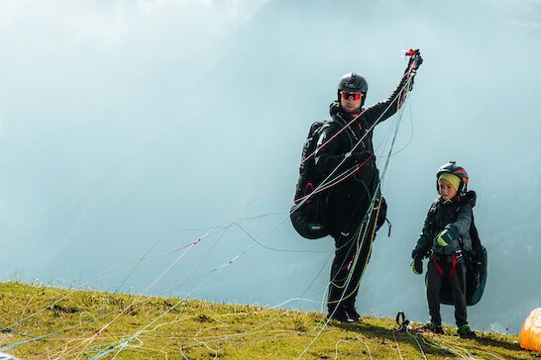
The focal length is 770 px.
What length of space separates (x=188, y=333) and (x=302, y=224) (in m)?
2.04

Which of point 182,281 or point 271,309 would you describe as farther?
point 271,309

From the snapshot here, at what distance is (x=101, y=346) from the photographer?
8.39 m

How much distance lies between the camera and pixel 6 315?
947cm

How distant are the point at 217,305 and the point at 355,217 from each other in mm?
2472

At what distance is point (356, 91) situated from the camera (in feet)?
32.2

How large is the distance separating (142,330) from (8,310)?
2.33 m

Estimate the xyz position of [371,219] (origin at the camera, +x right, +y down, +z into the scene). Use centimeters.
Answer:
(132, 52, 996)

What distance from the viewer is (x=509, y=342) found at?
428 inches

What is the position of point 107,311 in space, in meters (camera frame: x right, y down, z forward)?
(-2.10, 1.71, 9.95)

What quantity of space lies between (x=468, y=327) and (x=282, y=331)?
9.56 ft

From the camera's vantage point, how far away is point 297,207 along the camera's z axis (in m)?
9.88

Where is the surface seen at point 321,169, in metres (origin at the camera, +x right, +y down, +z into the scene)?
(0.66, -0.12, 9.83)

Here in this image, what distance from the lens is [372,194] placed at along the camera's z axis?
391 inches

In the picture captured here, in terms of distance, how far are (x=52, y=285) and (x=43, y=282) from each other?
374 millimetres

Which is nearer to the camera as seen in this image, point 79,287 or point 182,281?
point 182,281

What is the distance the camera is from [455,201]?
34.6 ft

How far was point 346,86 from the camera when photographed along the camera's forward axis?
9.79 m

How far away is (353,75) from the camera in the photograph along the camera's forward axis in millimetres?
9836

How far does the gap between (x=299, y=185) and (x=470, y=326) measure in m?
3.36
